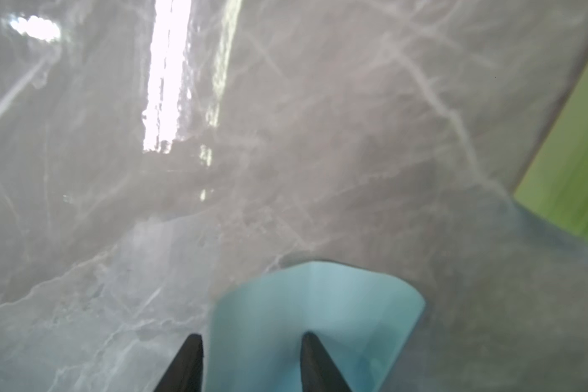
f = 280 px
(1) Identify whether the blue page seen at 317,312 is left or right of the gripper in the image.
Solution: right
